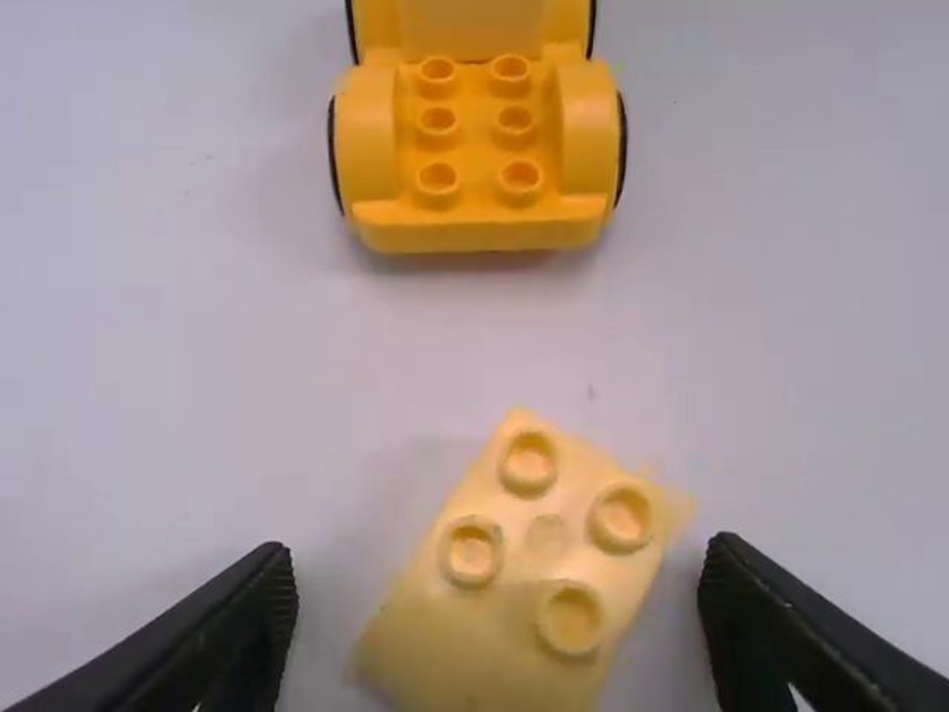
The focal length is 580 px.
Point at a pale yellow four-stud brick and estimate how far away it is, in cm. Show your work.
Location: (541, 542)
Endpoints: (423, 537), (618, 647)
Size in the image = sqrt((618 - 423)**2 + (647 - 537)**2) = 224 px
Real size ~ 3.2 cm
Distance = focal length * real size / size in the image = 580 * 3.2 / 224 = 8.3 cm
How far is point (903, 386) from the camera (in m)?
0.12
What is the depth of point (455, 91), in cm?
12.7
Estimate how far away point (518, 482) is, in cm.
8.9
